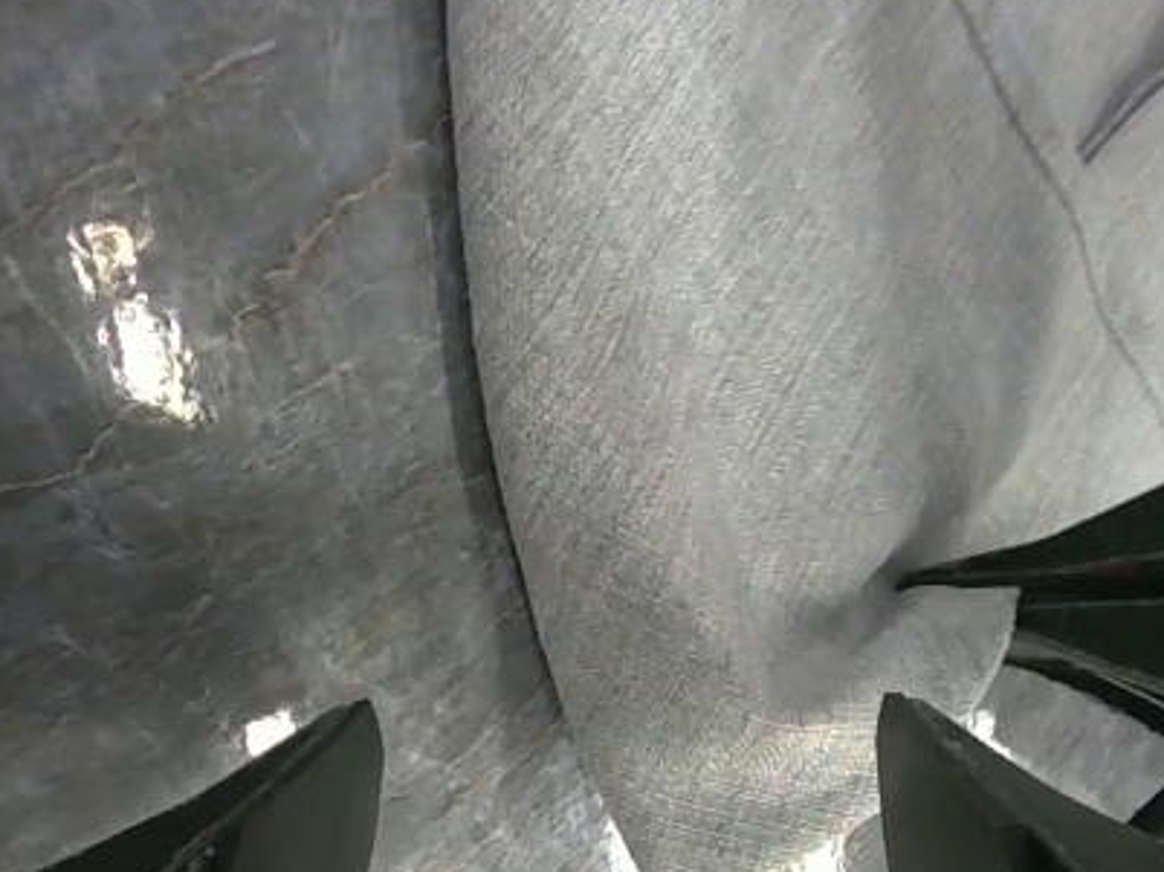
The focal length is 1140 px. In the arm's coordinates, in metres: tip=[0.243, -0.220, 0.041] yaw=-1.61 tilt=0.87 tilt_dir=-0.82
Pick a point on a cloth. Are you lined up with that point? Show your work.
Cloth: at (870, 201)
Going straight down, the gripper lands at: (476, 656)
Gap right in the image ~ 0.078 m
Gap up in the image ~ 0.068 m
Image right, in the arm's axes = (cos(yaw), sin(yaw)) = (cos(-1.61), sin(-1.61)) = (-0.039, -0.999)
Image up, in the arm's axes = (-sin(yaw), cos(yaw)) = (0.999, -0.039)
Move = gap right * image right + gap up * image up = 0.078 * (-0.039, -0.999) + 0.068 * (0.999, -0.039) = (0.065, -0.081) m
Target = tip + move = (0.243, -0.220) + (0.065, -0.081) = (0.308, -0.301) m
Length of the move = sqrt(0.065**2 + (-0.081)**2) = 0.104 m
Lined up (within 0.02 m)? 0.104 >= 0.02, so no
